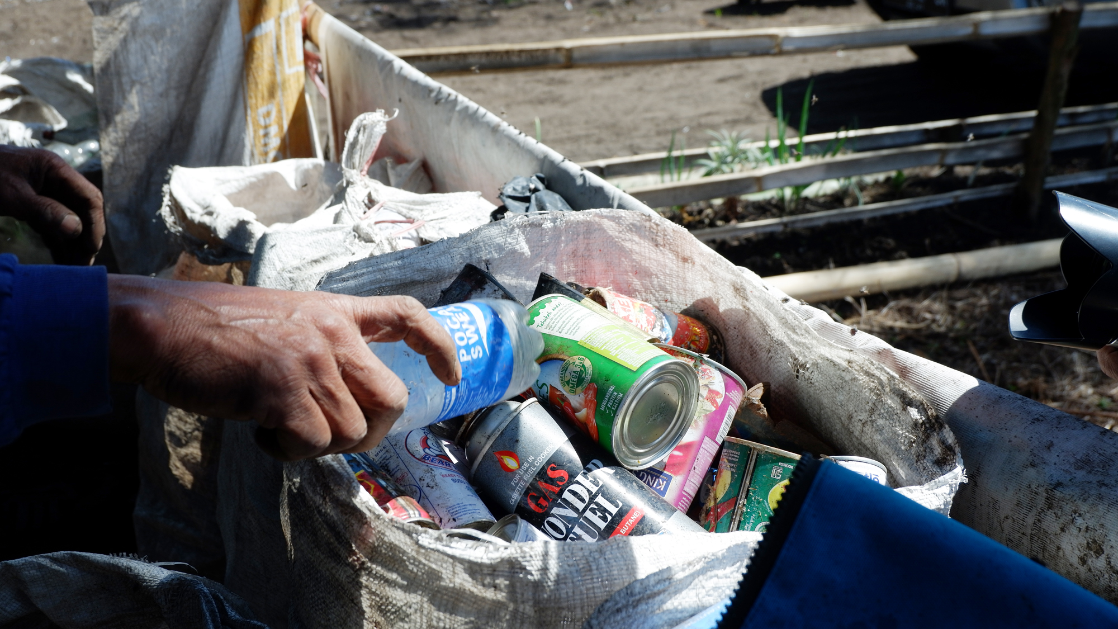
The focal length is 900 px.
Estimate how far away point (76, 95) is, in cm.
116.7
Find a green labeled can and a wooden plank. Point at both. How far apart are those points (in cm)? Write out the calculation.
Green labeled can: pixel (612, 382), depth ≈ 57.9 cm
Wooden plank: pixel (919, 272), depth ≈ 136.3 cm
Offset in the image plane ≈ 52.5 cm
Depth offset = 136.3 - 57.9 = 78.4 cm
Straight-line distance = √(offset in the image plane² + depth offset²) = √(52.5² + 78.4²) = 94.4 cm
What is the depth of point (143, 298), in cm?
43.4
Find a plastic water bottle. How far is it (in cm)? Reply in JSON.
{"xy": [478, 357], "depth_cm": 56.0}
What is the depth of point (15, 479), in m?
0.982
